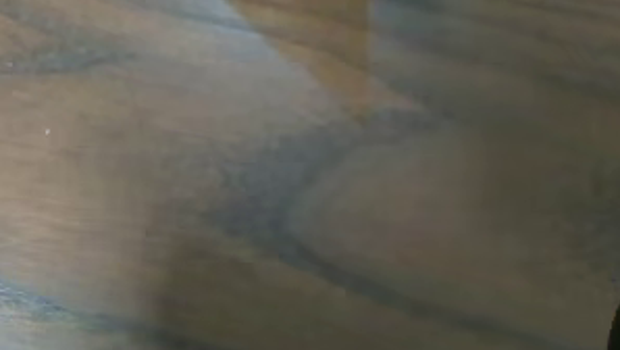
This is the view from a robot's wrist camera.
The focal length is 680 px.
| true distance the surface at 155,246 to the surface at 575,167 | 11.0 cm. |
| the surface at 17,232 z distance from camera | 15.4 cm. |
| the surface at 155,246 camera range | 15.9 cm. |
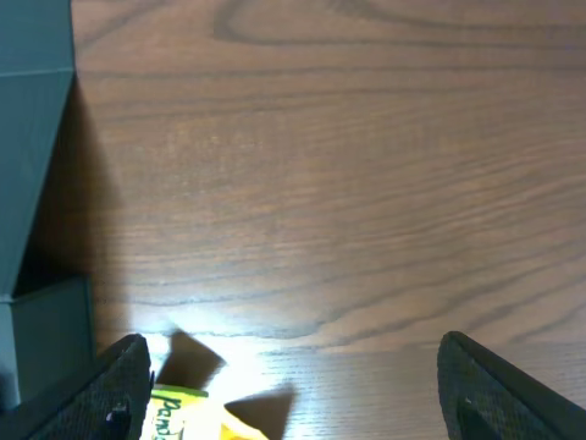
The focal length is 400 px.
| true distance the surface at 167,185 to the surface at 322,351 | 18.0 cm. |
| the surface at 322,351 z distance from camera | 31.3 cm. |
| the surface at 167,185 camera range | 31.3 cm. |
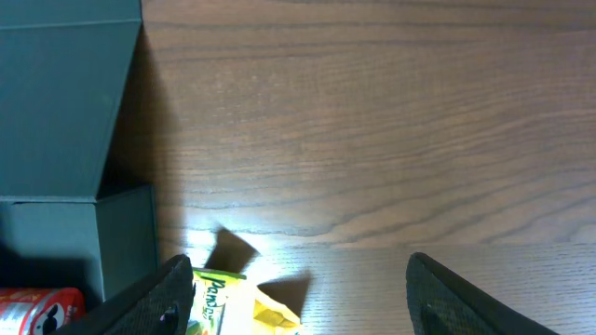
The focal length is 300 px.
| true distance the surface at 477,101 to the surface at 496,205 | 10.0 cm. |
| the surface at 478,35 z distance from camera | 27.0 cm. |
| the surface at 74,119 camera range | 26.8 cm. |
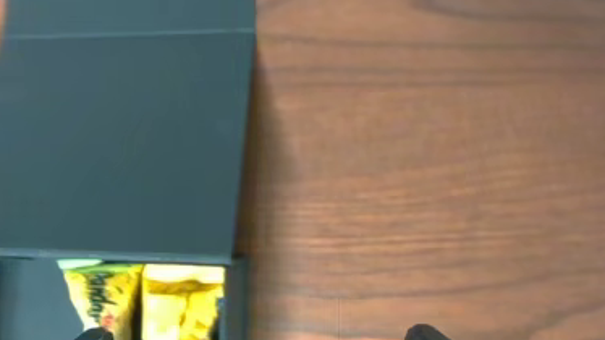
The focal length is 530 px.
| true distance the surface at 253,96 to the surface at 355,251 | 13.3 cm. |
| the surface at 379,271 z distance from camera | 36.7 cm. |
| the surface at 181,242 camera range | 29.5 cm. |
